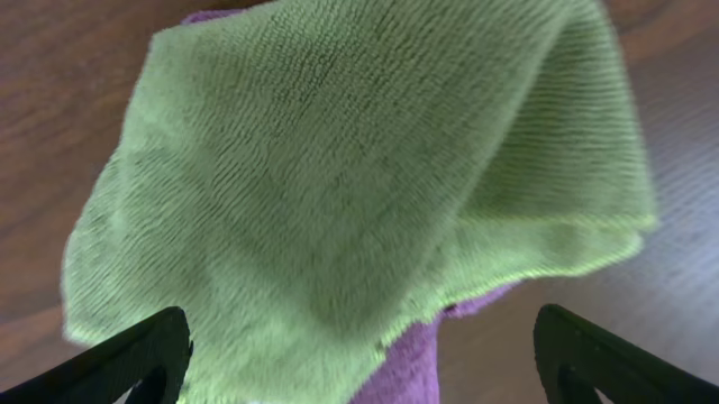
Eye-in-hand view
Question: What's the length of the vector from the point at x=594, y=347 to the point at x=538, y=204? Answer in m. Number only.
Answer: 0.043

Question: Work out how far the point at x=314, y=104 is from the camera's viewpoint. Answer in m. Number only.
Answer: 0.101

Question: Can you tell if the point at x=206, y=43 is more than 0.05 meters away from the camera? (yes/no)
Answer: yes

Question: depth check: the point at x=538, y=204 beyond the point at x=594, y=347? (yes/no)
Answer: yes

